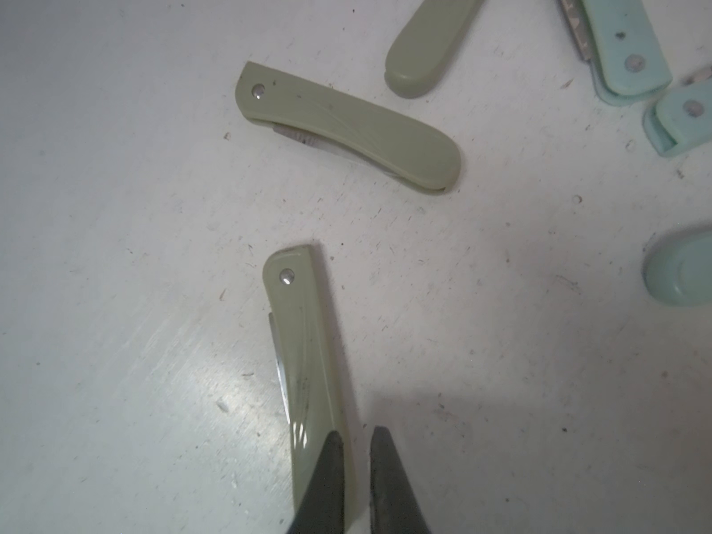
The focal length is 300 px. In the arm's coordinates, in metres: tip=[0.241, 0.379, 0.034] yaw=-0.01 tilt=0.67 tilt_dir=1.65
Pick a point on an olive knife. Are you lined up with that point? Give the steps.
Olive knife: pixel (302, 352)
Spot straight below the gripper: (343, 434)
Offset right in the picture ~ -0.014 m
Offset up in the picture ~ 0.027 m
Picture right, in the arm's axes = (cos(yaw), sin(yaw)) = (cos(-0.01), sin(-0.01)) = (1.000, -0.010)
Picture up, in the arm's axes = (-sin(yaw), cos(yaw)) = (0.010, 1.000)
Move = offset right * picture right + offset up * picture up = -0.014 * (1.000, -0.010) + 0.027 * (0.010, 1.000) = (-0.014, 0.027) m
Target = tip + move = (0.241, 0.379) + (-0.014, 0.027) = (0.227, 0.406) m
Distance to move = sqrt((-0.014)**2 + 0.027**2) = 0.030 m
Lined up (within 0.02 m)? 0.030 >= 0.02, so no
